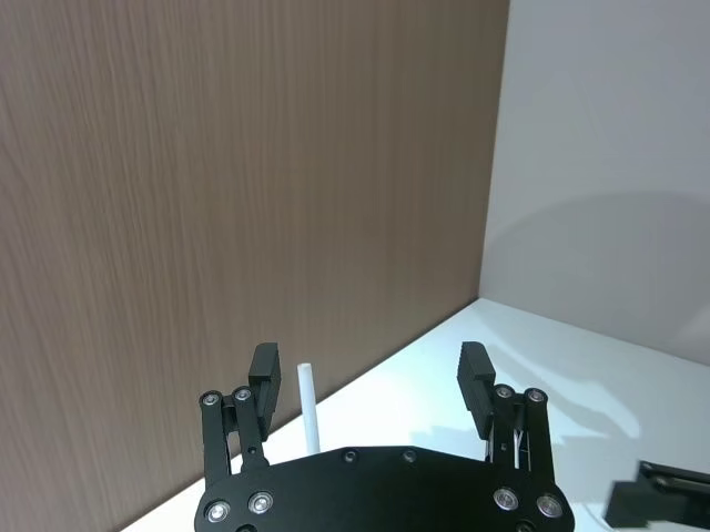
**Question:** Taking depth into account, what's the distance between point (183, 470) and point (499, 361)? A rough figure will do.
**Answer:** My estimate is 434 mm.

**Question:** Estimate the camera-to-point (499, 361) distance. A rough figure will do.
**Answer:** Maybe 629 mm.

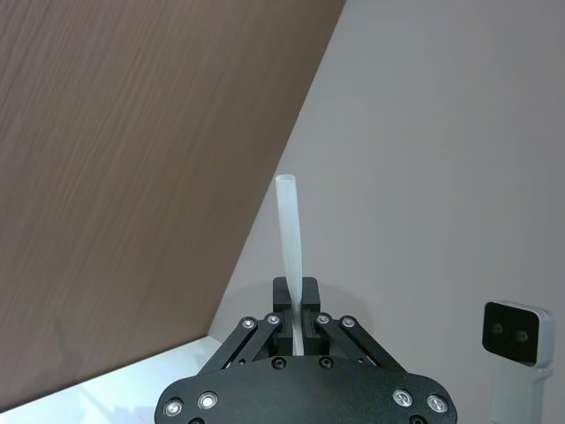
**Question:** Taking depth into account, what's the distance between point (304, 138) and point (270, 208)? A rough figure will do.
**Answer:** My estimate is 180 mm.

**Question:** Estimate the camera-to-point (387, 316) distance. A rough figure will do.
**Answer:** Maybe 691 mm.

